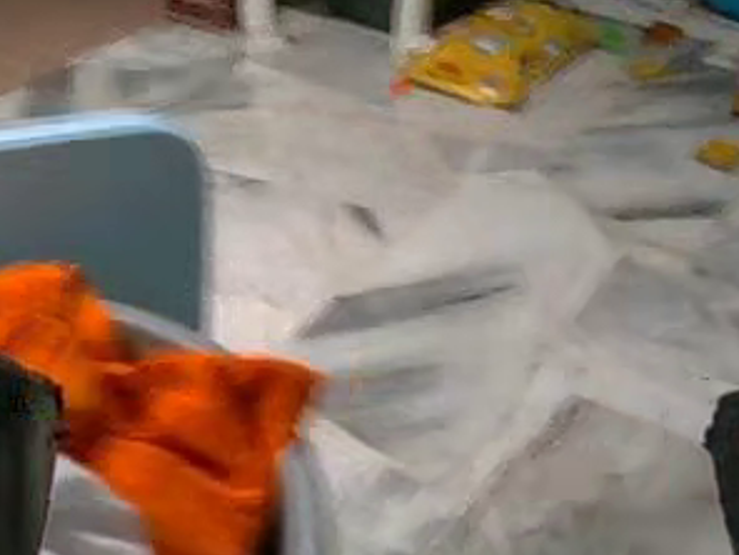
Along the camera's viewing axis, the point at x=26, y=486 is 9.1 centimeters out.
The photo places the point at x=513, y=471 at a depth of 113.5 centimeters.
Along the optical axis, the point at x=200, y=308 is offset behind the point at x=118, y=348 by 11.5 centimeters.
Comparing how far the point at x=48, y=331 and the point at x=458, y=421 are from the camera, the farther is the point at x=458, y=421.
